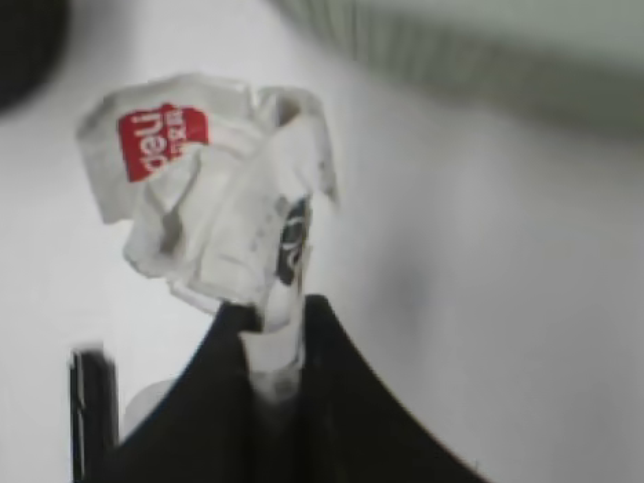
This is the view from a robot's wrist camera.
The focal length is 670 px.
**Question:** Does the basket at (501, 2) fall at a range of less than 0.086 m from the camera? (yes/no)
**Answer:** no

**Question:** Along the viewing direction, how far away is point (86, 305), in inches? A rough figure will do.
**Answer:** 9 in

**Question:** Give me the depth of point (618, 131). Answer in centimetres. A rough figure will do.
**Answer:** 22 cm

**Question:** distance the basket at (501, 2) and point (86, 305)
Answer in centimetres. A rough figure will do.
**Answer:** 17 cm

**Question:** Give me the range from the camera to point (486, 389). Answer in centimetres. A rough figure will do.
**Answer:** 23 cm

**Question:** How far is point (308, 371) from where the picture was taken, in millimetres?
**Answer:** 94 mm

